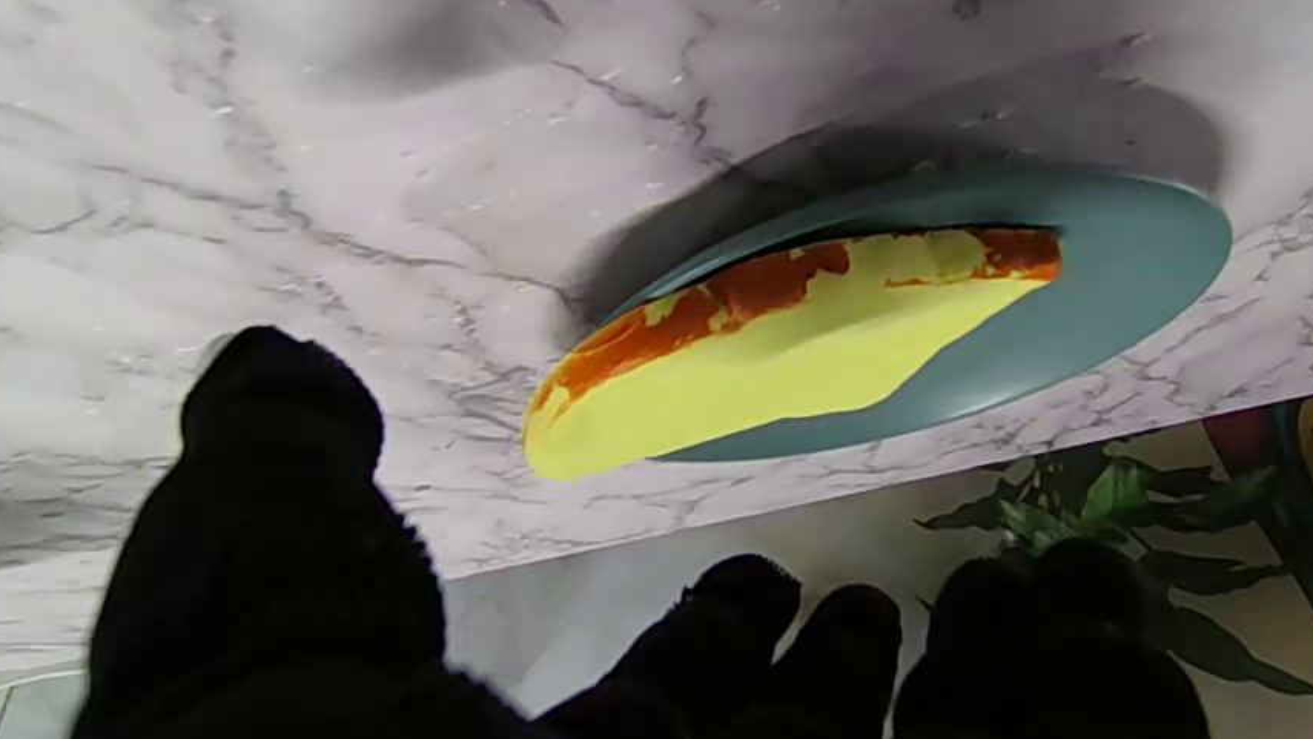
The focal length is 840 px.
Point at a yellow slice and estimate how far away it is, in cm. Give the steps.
Pixel: (794, 340)
Endpoints: (533, 399), (1056, 273)
Span in the image = √((1056 - 533)² + (399 - 273)²) = 538 px
Physical span ≈ 13.1 cm
Depth = focal length × physical span / span in the image = 840 × 13.1 / 538 = 20.5 cm
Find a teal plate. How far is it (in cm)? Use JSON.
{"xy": [1143, 232], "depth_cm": 20.3}
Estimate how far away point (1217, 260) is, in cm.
21.0
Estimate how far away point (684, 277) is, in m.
0.177
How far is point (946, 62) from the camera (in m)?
0.155
